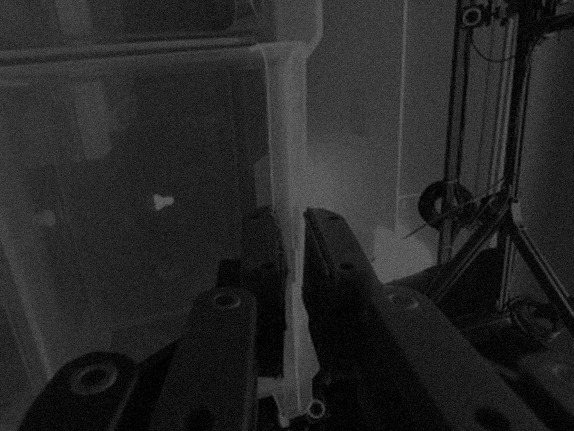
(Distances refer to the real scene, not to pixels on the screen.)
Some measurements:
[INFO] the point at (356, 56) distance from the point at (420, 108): 1.6 feet
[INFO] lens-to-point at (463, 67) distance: 4.9 feet
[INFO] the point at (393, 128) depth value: 6.6 feet
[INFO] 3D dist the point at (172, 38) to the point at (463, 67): 5.3 feet
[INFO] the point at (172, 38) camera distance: 0.3 feet
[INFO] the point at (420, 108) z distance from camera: 6.1 feet
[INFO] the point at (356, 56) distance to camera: 6.9 feet
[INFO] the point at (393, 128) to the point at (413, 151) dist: 0.5 feet
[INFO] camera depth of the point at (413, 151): 6.4 feet
